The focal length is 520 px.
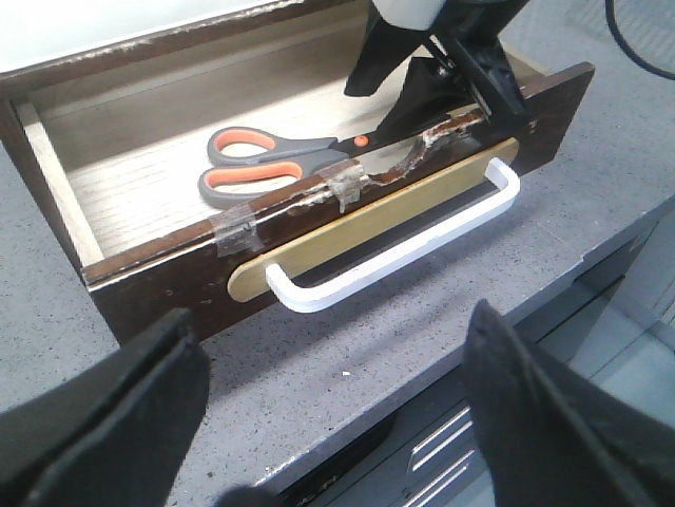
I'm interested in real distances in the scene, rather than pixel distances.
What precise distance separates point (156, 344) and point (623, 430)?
0.07 m

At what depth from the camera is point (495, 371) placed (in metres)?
0.10

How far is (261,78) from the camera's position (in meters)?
0.43

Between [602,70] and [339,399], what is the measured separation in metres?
0.56

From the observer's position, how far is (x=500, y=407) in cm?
9.4

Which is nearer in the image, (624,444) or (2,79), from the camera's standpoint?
(624,444)

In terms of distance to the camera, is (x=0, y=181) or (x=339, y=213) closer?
(x=339, y=213)

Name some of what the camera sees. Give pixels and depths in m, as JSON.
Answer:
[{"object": "open drawer", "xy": [159, 296], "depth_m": 0.235}, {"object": "scissors", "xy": [264, 158], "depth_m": 0.352}]

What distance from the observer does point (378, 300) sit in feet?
1.40

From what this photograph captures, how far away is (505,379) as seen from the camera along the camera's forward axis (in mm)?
92

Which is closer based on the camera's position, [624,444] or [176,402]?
[624,444]

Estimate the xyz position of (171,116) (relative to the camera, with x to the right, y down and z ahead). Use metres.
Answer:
(-0.126, -0.086, 0.393)

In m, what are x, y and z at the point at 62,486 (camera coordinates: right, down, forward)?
(-0.034, 0.032, 0.064)

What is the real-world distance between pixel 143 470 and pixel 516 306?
38.2 centimetres

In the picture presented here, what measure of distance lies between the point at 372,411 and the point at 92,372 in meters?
0.31

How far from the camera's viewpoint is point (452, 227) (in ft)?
0.96

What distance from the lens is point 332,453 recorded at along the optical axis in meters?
0.37

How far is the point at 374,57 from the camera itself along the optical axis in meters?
0.34
